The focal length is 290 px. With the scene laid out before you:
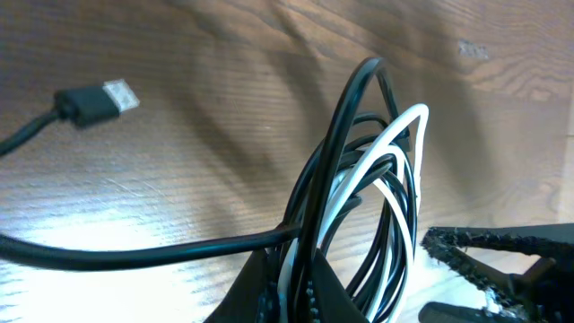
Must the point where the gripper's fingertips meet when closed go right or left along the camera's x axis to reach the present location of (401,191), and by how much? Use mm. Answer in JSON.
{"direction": "right", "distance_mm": 51}

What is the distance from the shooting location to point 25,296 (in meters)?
0.13

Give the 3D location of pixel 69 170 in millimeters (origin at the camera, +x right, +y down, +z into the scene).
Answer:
(-106, 4, 139)

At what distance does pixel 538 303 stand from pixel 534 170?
1.726 feet

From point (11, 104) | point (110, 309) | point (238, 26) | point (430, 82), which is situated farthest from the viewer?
point (430, 82)

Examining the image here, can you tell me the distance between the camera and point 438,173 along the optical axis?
0.34 metres

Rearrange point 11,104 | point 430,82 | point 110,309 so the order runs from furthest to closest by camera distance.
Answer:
point 430,82, point 110,309, point 11,104

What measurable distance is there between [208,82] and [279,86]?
51 mm

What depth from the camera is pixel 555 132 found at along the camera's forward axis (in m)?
0.63

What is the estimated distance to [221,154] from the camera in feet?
0.60

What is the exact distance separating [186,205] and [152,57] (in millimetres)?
85

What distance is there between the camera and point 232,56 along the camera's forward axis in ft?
0.59

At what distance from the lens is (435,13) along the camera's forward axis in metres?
0.31

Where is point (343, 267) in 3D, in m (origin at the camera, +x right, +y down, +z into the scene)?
(0.049, 0.095, 0.262)

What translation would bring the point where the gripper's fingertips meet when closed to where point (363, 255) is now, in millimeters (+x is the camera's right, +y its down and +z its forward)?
(72, 55, 182)

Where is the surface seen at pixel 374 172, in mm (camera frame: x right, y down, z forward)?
(31, 4, 107)

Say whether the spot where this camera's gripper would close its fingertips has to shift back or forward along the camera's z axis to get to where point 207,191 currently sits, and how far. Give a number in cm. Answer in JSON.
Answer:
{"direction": "forward", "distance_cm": 8.5}

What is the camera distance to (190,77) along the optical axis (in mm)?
167

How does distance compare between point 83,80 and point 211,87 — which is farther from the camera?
point 211,87

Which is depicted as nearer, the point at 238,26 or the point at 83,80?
the point at 83,80

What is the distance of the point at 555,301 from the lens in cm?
16.2

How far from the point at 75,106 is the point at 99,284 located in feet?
0.30

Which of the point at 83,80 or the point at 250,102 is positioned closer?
the point at 83,80

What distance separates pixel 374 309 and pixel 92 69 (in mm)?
172

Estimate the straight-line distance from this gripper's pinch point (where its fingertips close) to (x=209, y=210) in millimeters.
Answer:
100

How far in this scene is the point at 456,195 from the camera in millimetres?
379

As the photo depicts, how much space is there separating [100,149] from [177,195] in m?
0.05
